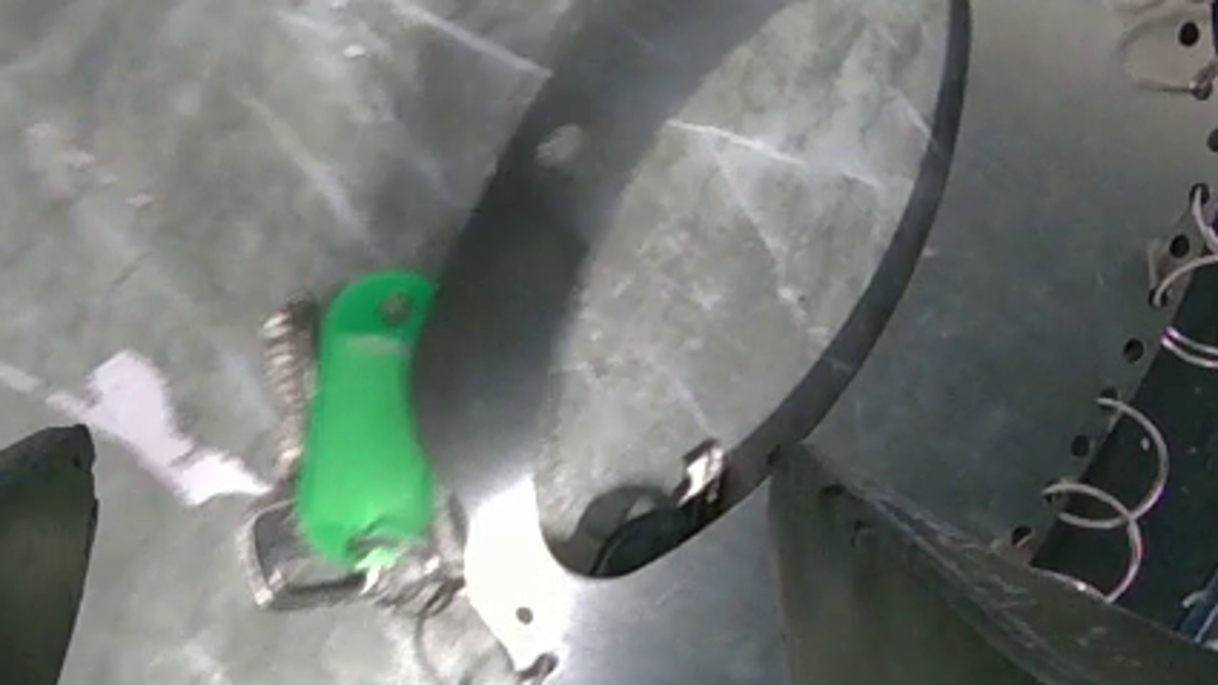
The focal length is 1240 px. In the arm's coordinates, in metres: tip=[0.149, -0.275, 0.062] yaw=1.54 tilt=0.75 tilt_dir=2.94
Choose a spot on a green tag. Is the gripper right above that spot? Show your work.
Green tag: pixel (359, 480)
Going straight down, the gripper lands at: (392, 377)
Error right in the picture ≈ -0.006 m
Error up in the picture ≈ -0.016 m
Picture right, in the arm's axes = (cos(yaw), sin(yaw)) = (cos(1.54), sin(1.54)) = (0.031, 1.000)
Picture up, in the arm's axes = (-sin(yaw), cos(yaw)) = (-1.000, 0.031)
Move = error right · picture right + error up · picture up = -0.006 · (0.031, 1.000) + (-0.016) · (-1.000, 0.031) = (0.016, -0.006) m
Target = tip + move = (0.149, -0.275) + (0.016, -0.006) = (0.165, -0.281) m
Length of the move = √(0.016² + (-0.006)²) = 0.017 m
Lined up (within 0.02 m)? 0.017 < 0.02, so yes
